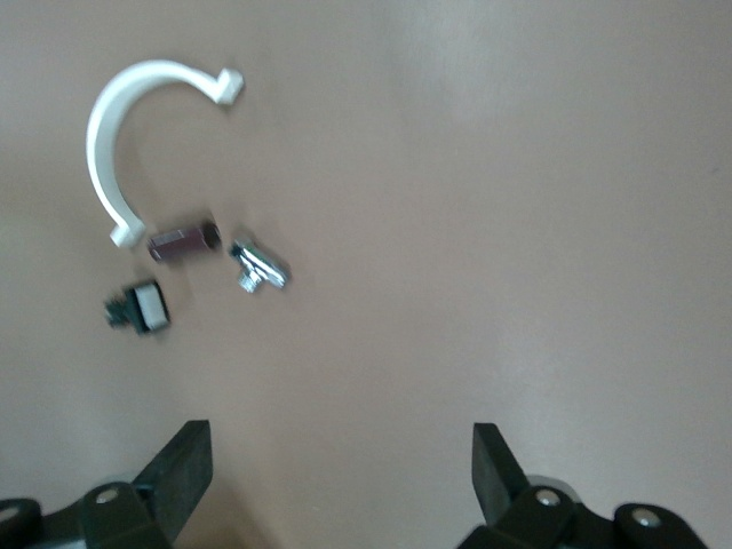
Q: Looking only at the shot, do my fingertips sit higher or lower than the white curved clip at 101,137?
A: lower
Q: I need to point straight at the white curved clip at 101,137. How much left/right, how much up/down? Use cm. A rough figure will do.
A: left 25 centimetres, up 17 centimetres
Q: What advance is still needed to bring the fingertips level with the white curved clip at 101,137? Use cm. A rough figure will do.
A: about 27 centimetres
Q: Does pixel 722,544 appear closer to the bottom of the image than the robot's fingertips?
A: yes
